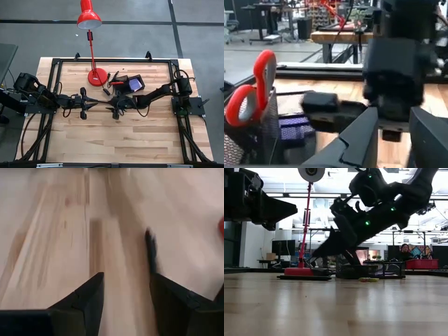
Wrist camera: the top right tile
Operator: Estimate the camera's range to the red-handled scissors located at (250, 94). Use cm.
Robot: Roughly 25.4 cm
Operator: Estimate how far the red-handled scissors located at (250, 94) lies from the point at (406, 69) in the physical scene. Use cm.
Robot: Roughly 15.9 cm
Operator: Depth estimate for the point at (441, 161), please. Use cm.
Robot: Roughly 6.6 cm
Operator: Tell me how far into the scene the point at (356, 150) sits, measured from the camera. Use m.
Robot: Roughly 0.066 m
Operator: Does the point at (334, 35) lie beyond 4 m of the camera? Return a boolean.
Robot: False
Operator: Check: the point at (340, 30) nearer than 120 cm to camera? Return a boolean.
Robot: False
